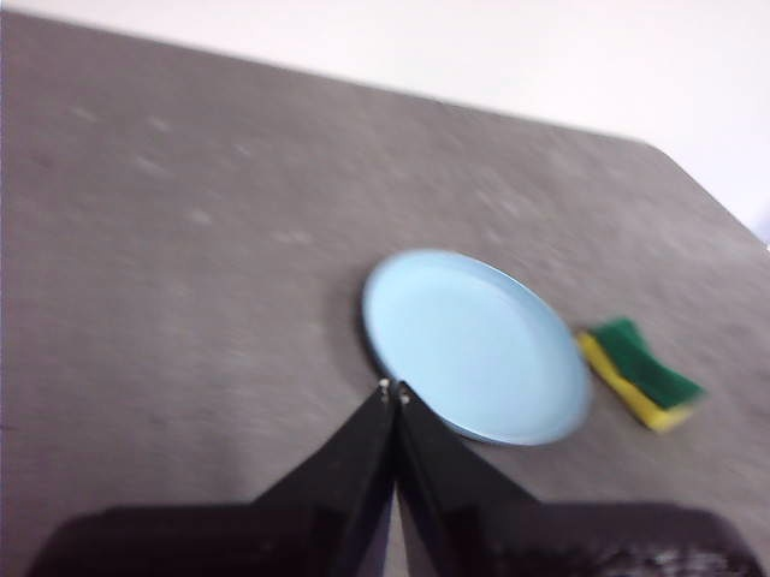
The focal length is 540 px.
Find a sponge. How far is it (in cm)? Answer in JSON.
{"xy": [638, 374], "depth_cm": 49.2}
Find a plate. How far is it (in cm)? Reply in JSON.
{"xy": [475, 346], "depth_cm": 46.8}
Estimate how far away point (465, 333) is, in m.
0.47
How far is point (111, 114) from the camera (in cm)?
51.8
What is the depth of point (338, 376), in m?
0.40
